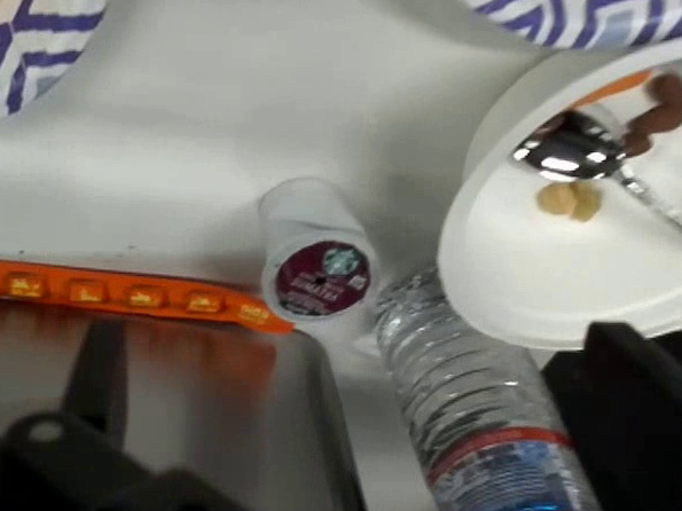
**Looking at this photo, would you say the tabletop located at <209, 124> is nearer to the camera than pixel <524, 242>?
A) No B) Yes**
B

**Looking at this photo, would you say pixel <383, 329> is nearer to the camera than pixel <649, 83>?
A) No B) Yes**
A

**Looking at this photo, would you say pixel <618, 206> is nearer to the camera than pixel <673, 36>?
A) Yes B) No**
B

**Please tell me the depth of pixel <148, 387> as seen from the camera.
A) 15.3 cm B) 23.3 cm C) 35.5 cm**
C

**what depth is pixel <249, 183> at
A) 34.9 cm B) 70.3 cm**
A

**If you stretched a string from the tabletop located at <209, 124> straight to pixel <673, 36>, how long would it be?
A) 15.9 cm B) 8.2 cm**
A

